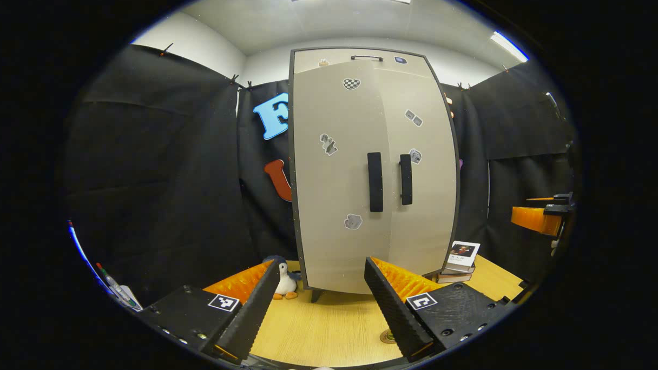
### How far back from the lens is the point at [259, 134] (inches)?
41.7 in

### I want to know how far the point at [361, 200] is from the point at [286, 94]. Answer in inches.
40.0 in

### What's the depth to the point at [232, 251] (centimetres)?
88.0 cm

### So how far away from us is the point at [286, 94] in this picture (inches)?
40.0 in

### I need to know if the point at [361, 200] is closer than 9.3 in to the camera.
no

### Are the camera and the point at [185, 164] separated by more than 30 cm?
yes

